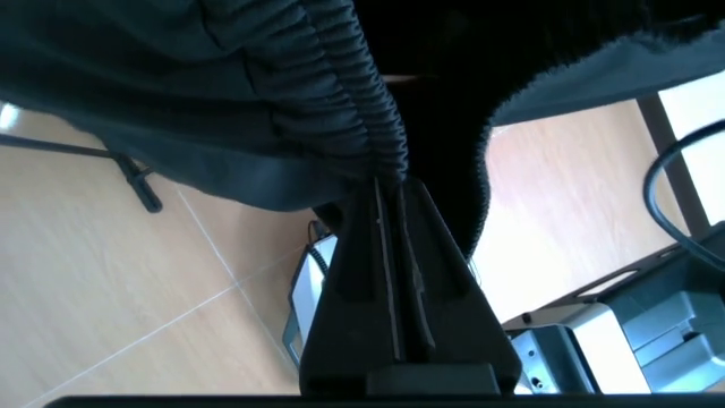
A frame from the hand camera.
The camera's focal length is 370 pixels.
The camera is separated from the spot at pixel (272, 278) by 1.28m.
Between the spot at pixel (616, 371) and the spot at pixel (485, 246), the nearer to the camera turns out to be the spot at pixel (616, 371).
Along the camera's viewing axis, the spot at pixel (52, 311) is 1.18m out.
The distance separating the spot at pixel (272, 278) and the spot at pixel (52, 311) is roughly 0.70m.
Straight-line distance, the spot at pixel (616, 371) to the spot at pixel (97, 365): 1.42m.
The distance from the camera to the spot at pixel (97, 365) is 1.19m.
In this image, the depth of the spot at pixel (119, 264) is roughly 1.21m.
